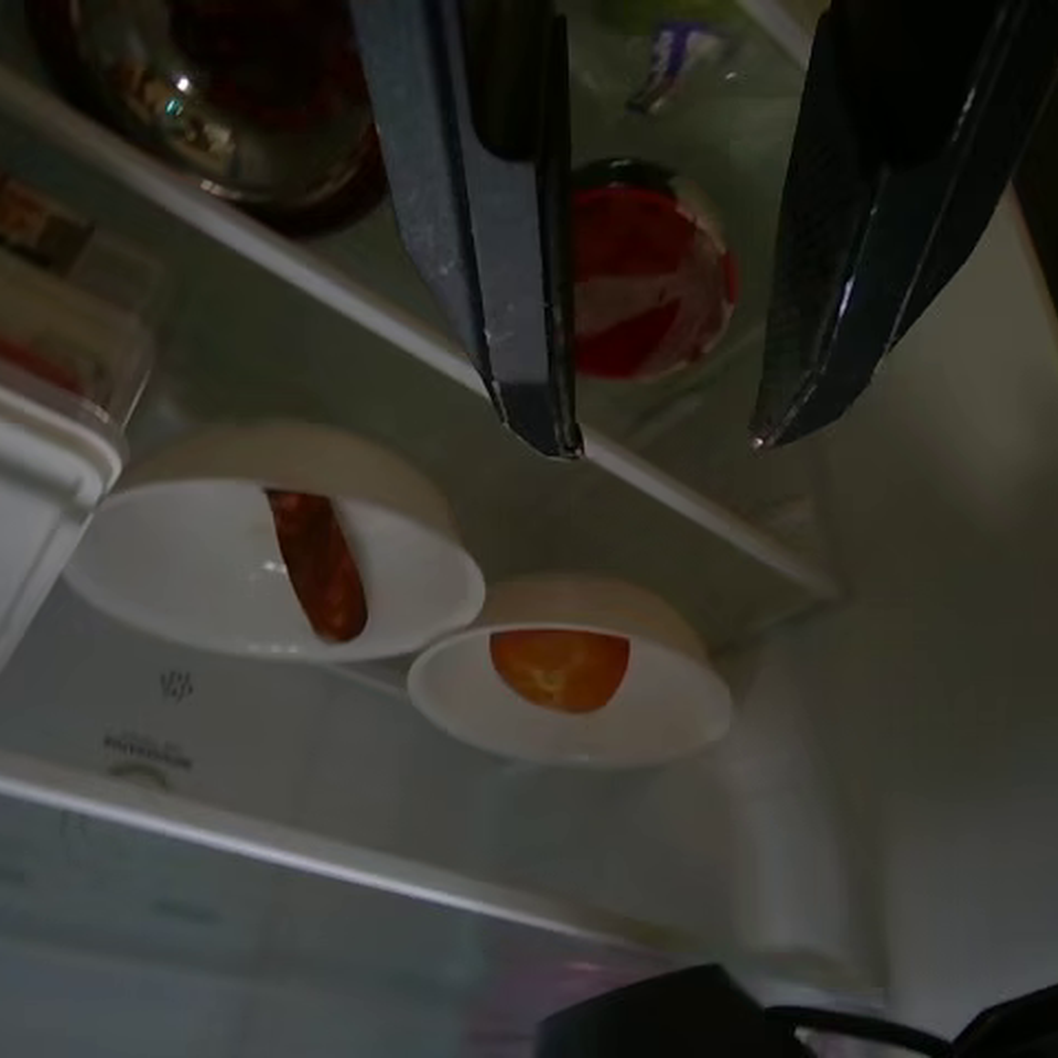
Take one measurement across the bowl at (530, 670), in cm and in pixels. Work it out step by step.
True size ≈ 15.9 cm
Opposite edges: (411, 670), (713, 670)
Size in pixels = 713 - 411 = 302 px
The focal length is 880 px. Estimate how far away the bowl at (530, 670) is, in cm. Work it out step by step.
Distance from the camera = focal length * true size / size in pixels = 880 * 15.9 / 302 = 46.3 cm
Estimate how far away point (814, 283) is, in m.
0.08
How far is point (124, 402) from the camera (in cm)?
25.1
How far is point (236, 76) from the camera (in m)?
0.43
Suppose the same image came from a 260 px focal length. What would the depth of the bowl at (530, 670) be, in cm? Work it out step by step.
Distance from the camera = focal length * true size / size in pixels = 260 * 15.9 / 302 = 13.7 cm
